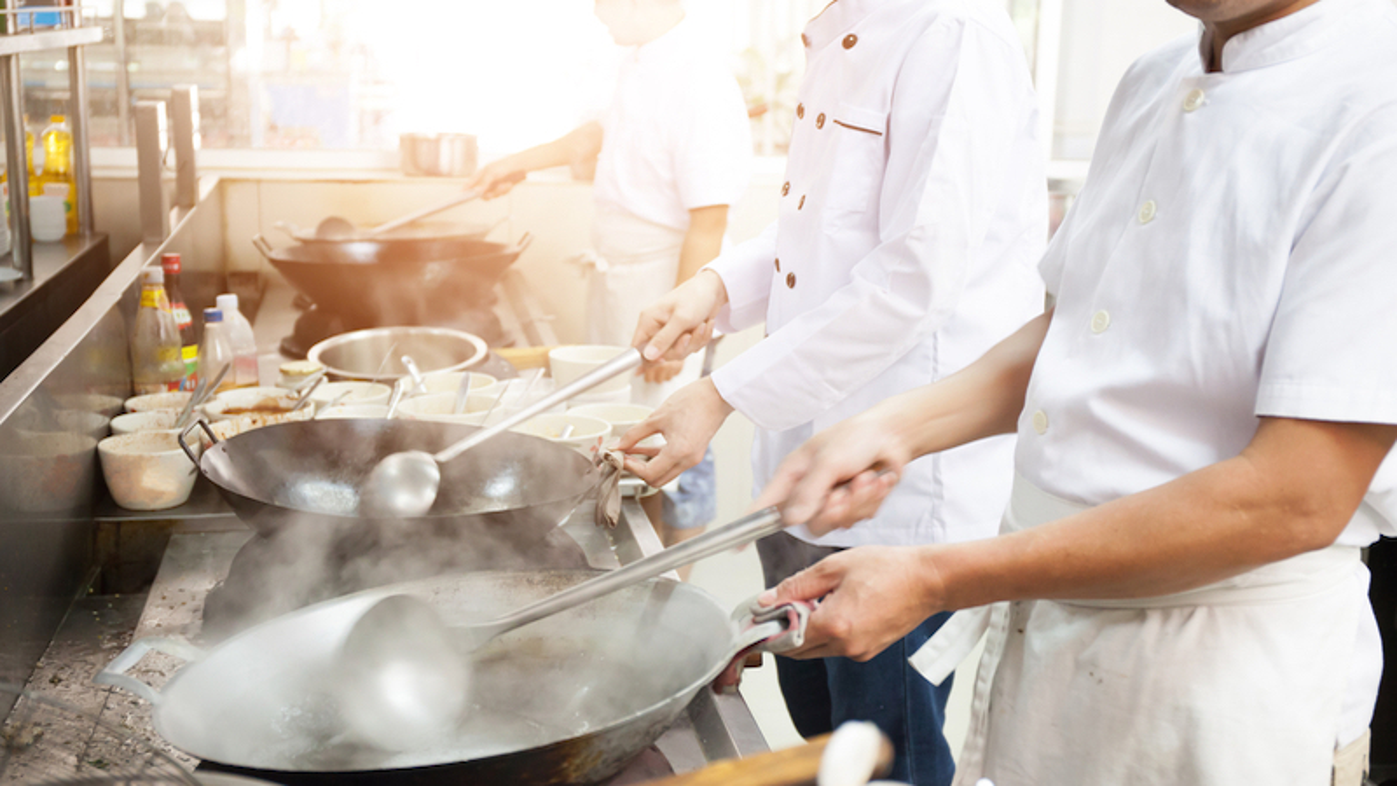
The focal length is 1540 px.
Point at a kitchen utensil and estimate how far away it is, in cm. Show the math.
Location: (433, 662)
Opposite edges: (339, 701), (779, 512)
Apparent span = √((779 - 339)² + (701 - 512)²) = 479 px
Actual span ≈ 40.8 cm
Depth = focal length · actual span / apparent span = 1540 · 40.8 / 479 = 131.2 cm
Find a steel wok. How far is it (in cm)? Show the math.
Location: (351, 451)
Opposite edges: (191, 458), (596, 486)
Apparent span = √((596 - 191)² + (486 - 458)²) = 406 px
Actual span ≈ 45.8 cm
Depth = focal length · actual span / apparent span = 1540 · 45.8 / 406 = 173.7 cm
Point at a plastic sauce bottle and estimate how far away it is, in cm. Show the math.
Location: (182, 318)
Opposite edges: (168, 254), (194, 386)
Apparent span = √((194 - 168)² + (386 - 254)²) = 135 px
Actual span ≈ 20.5 cm
Depth = focal length · actual span / apparent span = 1540 · 20.5 / 135 = 233.9 cm
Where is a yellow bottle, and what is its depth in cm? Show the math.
Location: (60, 166)
Opposite edges: (53, 116), (70, 233)
Apparent span = √((70 - 53)² + (233 - 116)²) = 118 px
Actual span ≈ 23.3 cm
Depth = focal length · actual span / apparent span = 1540 · 23.3 / 118 = 304.1 cm
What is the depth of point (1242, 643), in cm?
134.6
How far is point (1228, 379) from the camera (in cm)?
131.0
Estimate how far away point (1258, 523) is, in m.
1.246
